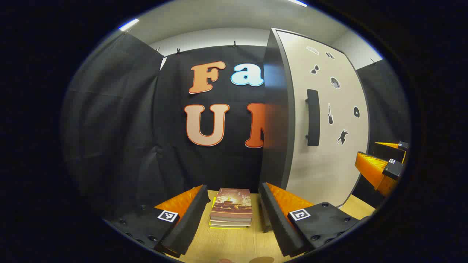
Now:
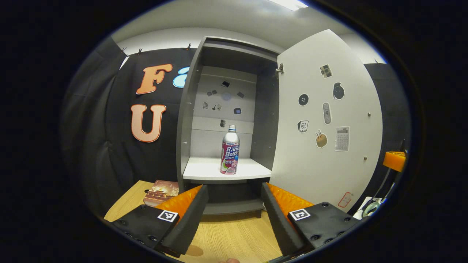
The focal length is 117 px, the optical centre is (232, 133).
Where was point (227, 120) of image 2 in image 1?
hidden
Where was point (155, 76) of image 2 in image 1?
[208, 74]
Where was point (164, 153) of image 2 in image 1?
[229, 157]
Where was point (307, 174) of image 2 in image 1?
out of view
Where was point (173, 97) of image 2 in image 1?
[235, 95]
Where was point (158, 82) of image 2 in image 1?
[213, 79]
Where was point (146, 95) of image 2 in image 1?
[202, 95]
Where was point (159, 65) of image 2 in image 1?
[209, 63]
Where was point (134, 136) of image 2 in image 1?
[190, 140]
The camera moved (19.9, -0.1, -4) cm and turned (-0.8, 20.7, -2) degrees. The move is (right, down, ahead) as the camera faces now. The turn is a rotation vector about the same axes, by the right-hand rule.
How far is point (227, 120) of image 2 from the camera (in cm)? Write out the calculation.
Match in image 1: hidden, so can't triangulate
Estimated depth ~ 65.4 cm
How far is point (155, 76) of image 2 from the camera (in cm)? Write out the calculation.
Match in image 1: (208, 74)
Lens distortion: too large to triangulate
Estimated depth ~ 67.7 cm
